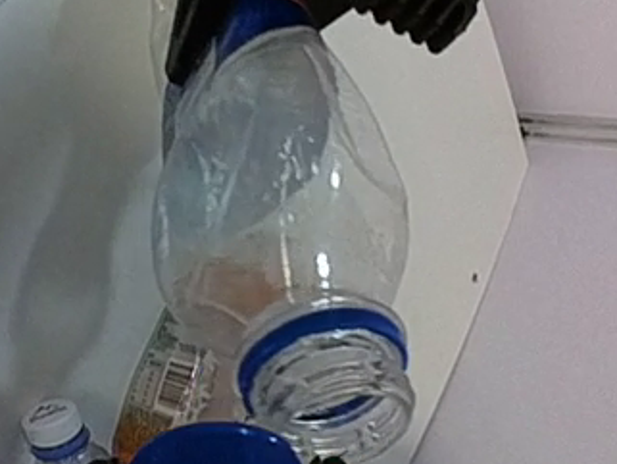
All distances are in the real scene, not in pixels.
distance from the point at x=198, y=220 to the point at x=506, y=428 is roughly 0.72 meters
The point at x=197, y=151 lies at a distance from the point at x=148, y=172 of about 0.24 meters.
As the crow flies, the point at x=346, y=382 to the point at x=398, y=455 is 0.69 meters.
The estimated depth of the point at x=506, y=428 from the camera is 0.76 meters.
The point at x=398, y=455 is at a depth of 0.75 meters.
